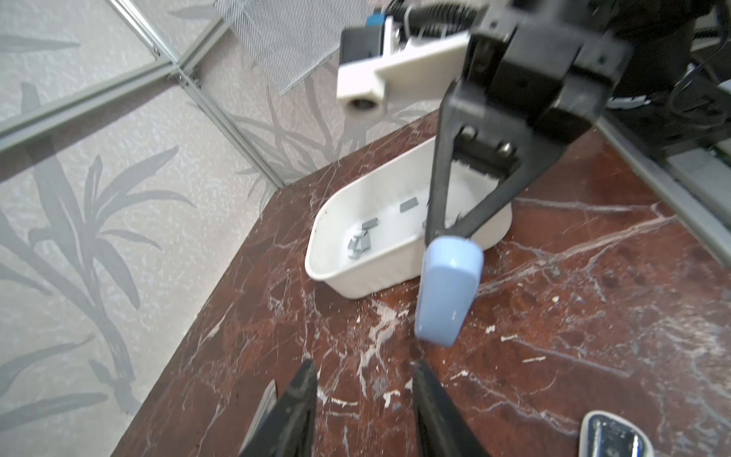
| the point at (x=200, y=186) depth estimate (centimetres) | 66.1 |
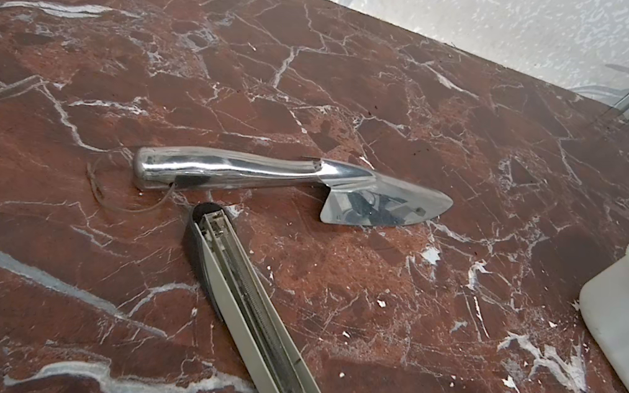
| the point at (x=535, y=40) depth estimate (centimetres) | 73.9 |
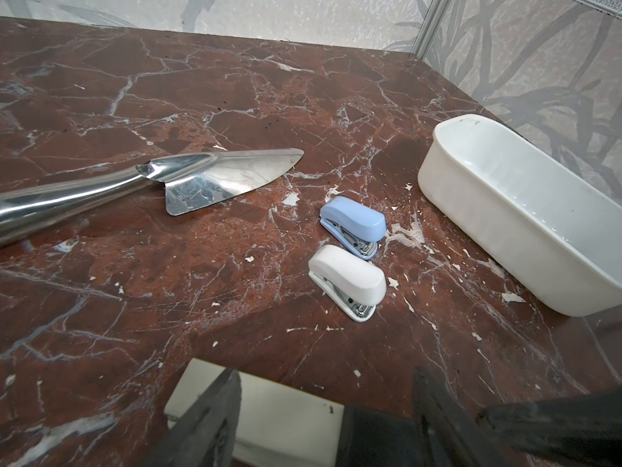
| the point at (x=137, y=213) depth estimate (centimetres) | 22.0 |
